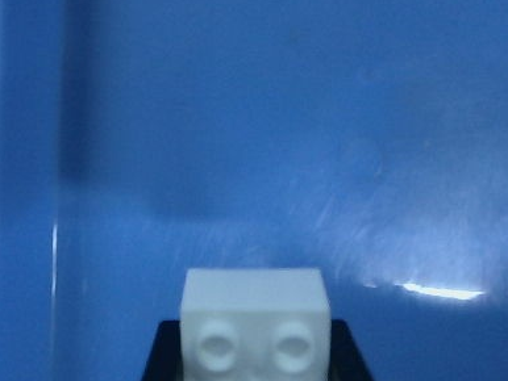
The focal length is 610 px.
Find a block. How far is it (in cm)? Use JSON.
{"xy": [255, 326], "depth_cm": 12.9}
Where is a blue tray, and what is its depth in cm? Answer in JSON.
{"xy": [262, 41], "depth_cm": 21.3}
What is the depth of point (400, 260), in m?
0.21
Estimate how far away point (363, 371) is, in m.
0.13
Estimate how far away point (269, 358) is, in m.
0.13
